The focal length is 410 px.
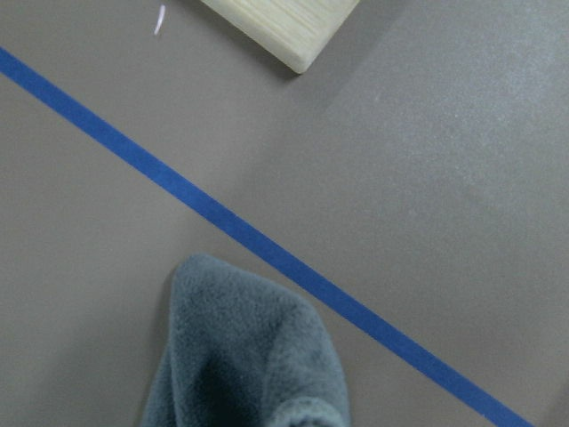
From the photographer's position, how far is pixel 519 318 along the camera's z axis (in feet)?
0.635

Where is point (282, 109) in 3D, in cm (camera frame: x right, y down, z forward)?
(-0.2, -4.9, 19.6)

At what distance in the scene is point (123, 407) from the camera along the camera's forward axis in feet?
0.637

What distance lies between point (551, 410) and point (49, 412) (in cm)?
23.8

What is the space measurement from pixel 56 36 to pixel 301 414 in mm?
200

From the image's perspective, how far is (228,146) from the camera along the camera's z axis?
196mm

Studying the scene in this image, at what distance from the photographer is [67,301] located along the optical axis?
195 millimetres

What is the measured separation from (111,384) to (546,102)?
24.6 cm

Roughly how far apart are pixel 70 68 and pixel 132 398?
0.160 m

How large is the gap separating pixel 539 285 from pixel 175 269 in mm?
172

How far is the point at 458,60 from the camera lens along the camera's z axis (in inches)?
7.71

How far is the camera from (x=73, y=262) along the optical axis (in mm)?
196

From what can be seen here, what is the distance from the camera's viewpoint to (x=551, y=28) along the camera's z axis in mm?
196

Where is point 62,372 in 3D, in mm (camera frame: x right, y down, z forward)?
(-106, 76, 195)

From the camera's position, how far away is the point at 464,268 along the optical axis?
194 mm

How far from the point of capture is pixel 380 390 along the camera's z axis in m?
0.193

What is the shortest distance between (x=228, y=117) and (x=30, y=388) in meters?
0.159

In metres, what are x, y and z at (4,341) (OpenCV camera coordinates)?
(-0.134, 0.062, 0.195)
